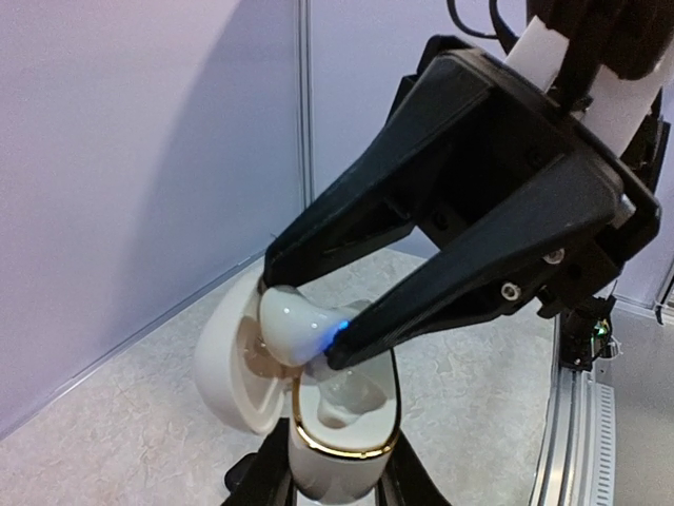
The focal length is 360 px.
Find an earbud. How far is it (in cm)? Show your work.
Location: (300, 329)
Edge pixels: (259, 316), (331, 340)
Apparent span = sqrt((331 - 259)^2 + (340 - 316)^2) = 76 px
Physical span: about 1.6 cm
Distance from the camera = focal length * physical span / apparent span = 360 * 1.6 / 76 = 7.6 cm
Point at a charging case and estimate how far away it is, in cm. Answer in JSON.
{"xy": [342, 440], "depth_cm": 6.1}
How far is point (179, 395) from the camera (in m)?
0.505
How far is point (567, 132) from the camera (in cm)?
8.3
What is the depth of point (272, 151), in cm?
89.5
